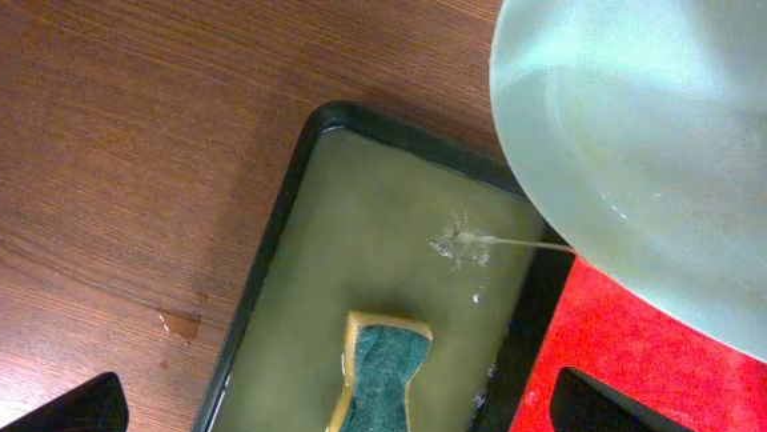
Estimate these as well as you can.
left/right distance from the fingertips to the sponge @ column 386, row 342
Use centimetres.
Around 2.9cm to the right.
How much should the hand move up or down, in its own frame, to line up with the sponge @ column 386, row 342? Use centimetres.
The gripper should go 10.8cm down.
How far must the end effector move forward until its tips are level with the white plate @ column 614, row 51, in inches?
Approximately 3.0in.
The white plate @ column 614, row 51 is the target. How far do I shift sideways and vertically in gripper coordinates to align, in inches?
Go 3.4in to the right and 2.6in up.
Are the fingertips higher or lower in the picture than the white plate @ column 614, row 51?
In the picture, the fingertips appear lower than the white plate @ column 614, row 51.
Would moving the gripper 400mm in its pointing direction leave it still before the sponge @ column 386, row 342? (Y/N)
N
